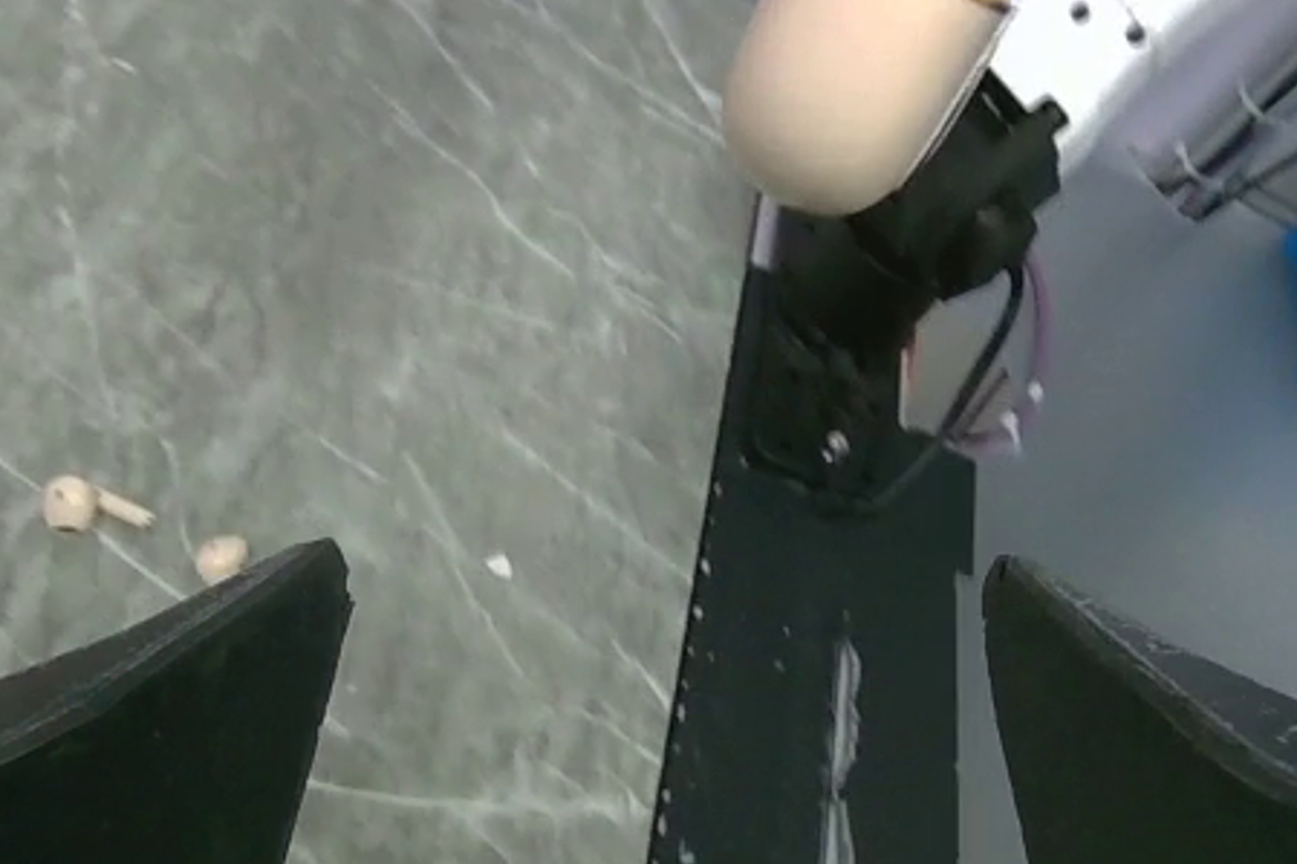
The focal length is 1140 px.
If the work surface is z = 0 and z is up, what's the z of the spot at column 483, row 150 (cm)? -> 0.0
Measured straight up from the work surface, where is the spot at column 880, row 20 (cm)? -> 30.3
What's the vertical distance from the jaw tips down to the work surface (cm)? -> 23.2
